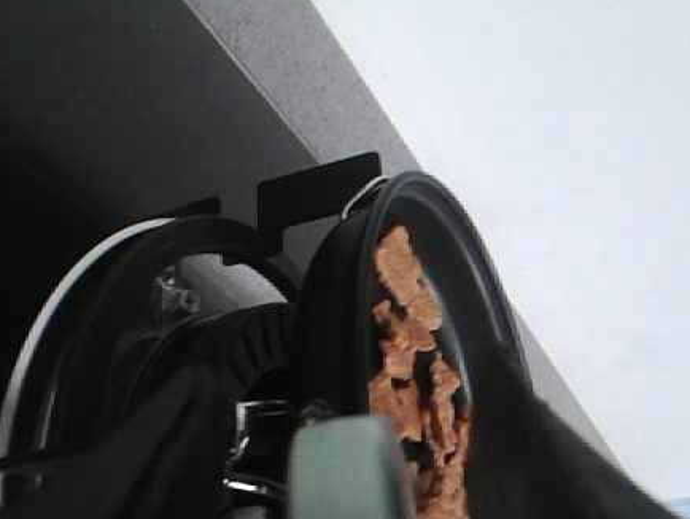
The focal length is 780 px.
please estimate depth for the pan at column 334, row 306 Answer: Around 19.3 centimeters.
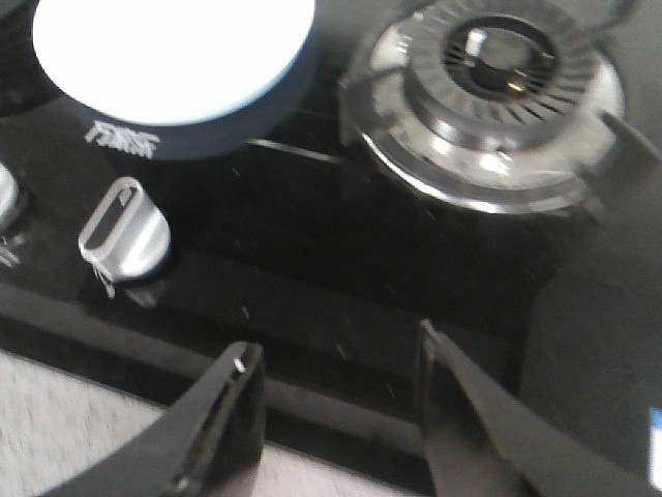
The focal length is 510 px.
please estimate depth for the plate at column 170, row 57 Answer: Around 34.7 centimeters.
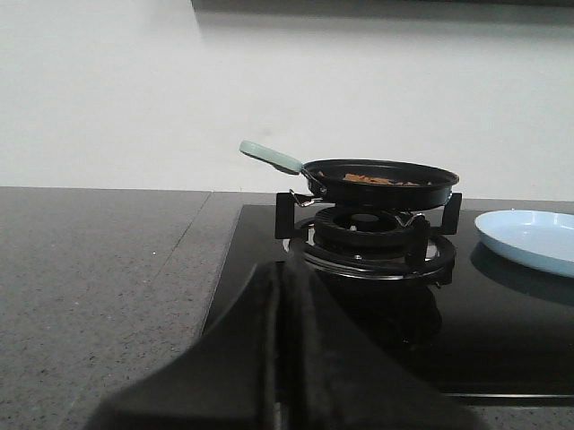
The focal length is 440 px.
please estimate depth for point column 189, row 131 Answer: Around 72.0 centimeters.
